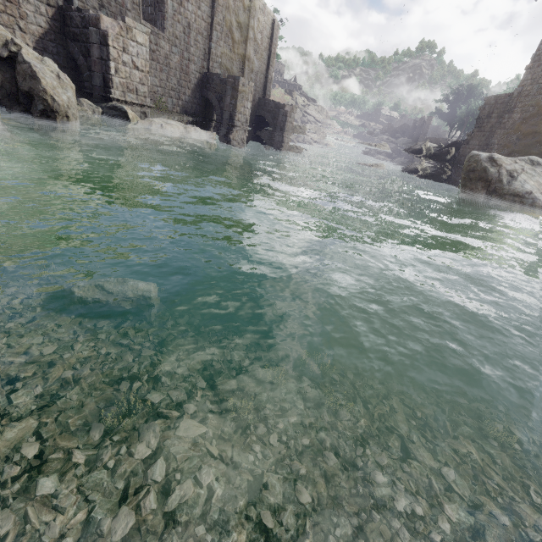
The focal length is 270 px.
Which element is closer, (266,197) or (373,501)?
(373,501)

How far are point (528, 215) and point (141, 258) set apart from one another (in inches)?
523

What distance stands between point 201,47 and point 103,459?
24501mm

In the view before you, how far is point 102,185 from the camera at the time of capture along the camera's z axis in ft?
22.6

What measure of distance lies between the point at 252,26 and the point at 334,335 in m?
28.6

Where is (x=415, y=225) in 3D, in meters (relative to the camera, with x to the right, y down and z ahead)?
(6.41, -2.01, 12.02)

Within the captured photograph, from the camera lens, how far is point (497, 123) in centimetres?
2645

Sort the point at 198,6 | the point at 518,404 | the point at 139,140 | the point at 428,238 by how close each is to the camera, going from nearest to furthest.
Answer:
the point at 518,404 < the point at 139,140 < the point at 428,238 < the point at 198,6

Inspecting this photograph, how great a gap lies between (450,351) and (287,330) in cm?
281

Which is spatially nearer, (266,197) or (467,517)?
(467,517)

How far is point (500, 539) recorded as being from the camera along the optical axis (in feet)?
7.56

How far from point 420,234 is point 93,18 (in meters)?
16.0

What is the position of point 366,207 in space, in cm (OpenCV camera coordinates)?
(455, -302, 1295)

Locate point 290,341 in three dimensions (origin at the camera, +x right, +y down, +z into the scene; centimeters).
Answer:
(28, 104, 399)

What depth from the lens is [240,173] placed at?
1221cm

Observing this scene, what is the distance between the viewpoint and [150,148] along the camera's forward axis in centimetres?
938

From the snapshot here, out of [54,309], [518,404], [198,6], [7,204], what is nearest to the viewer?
[54,309]

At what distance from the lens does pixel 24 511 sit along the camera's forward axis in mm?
1853

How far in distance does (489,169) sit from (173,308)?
41.8 feet

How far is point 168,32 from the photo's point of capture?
1645 centimetres

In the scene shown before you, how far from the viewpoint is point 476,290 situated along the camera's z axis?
720cm

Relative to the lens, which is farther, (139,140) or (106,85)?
(106,85)

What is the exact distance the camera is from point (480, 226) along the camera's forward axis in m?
10.8
